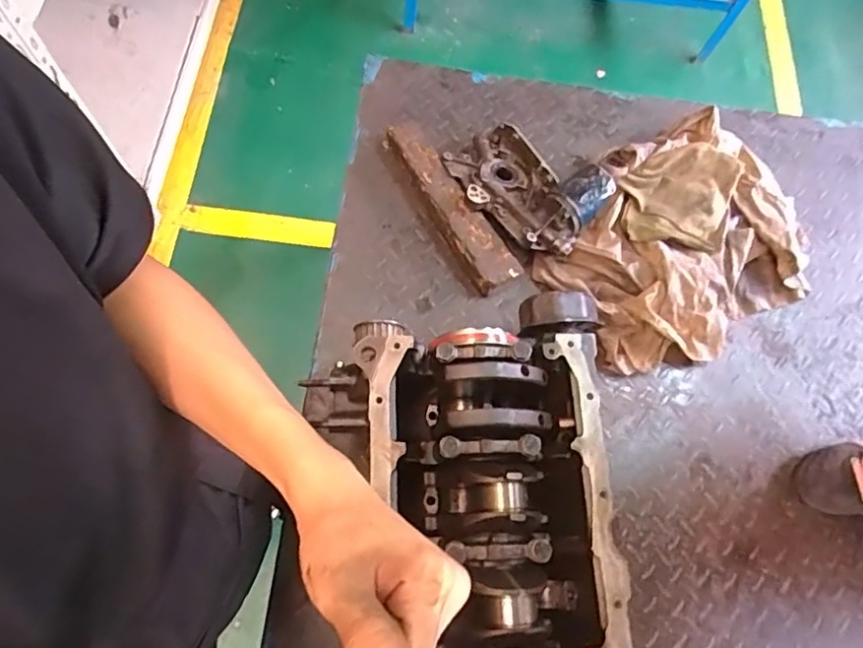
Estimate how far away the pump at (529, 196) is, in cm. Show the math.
Endpoints: (441, 155), (567, 253)
Physical size ≈ 25.9 cm
Size in the image = √((567 − 441)² + (253 − 155)²) = 160 px
Focal length ≈ 560 px
Depth = focal length × physical size / size in the image = 560 × 25.9 / 160 = 90.7 cm
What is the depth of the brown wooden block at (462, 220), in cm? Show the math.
Endpoints: (389, 127), (504, 286)
Physical size ≈ 32.1 cm
Size in the image = √((504 − 389)² + (286 − 127)²) = 196 px
Depth = focal length × physical size / size in the image = 560 × 32.1 / 196 = 91.7 cm
